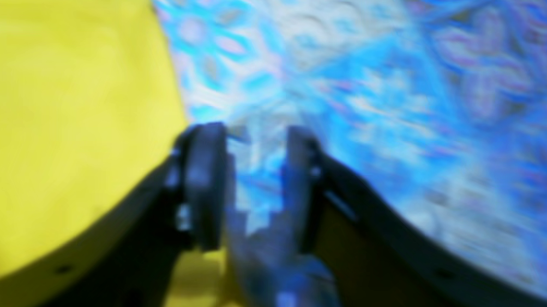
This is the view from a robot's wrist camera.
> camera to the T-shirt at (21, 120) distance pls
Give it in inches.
5.0 in
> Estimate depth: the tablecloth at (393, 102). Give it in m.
0.191 m
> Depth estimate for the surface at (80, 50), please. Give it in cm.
14.0 cm
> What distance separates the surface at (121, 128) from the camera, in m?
0.140 m
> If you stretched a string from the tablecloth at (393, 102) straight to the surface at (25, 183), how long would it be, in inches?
7.9 in
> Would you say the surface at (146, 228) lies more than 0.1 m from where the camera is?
no
